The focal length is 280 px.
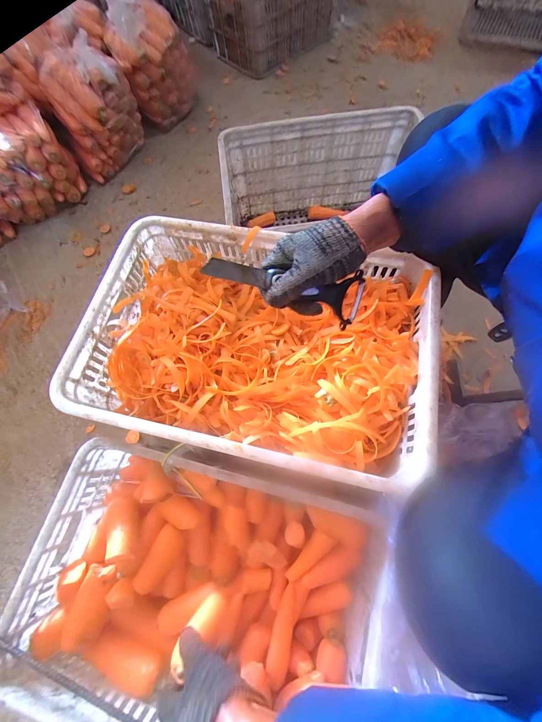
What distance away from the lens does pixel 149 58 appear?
123.2cm

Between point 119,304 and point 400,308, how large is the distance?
573 mm

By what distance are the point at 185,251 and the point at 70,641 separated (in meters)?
0.727

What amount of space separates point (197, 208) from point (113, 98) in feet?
1.613

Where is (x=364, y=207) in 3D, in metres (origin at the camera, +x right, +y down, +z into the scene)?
(0.099, -0.163, 0.296)

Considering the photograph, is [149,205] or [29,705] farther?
[149,205]

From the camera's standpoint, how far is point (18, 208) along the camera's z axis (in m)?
1.033

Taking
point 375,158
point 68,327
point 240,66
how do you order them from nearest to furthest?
point 375,158 → point 68,327 → point 240,66

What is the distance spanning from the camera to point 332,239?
0.944 ft

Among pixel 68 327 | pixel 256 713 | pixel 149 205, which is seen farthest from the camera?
pixel 149 205

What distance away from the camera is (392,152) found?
78.9cm

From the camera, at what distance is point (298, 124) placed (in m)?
0.721

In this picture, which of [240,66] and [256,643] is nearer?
[256,643]

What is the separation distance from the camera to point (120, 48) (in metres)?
1.165

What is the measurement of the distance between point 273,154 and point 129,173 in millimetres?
763

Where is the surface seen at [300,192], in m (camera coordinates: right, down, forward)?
(0.097, -0.548, 0.905)

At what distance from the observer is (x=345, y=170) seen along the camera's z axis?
0.842 meters

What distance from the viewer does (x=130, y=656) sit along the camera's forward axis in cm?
43.9

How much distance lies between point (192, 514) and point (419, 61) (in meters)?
1.878

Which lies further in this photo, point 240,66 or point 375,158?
point 240,66

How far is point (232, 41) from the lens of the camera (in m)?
1.675

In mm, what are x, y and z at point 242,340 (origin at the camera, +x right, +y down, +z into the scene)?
(-60, -44, 592)

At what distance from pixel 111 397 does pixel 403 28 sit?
2.021 meters
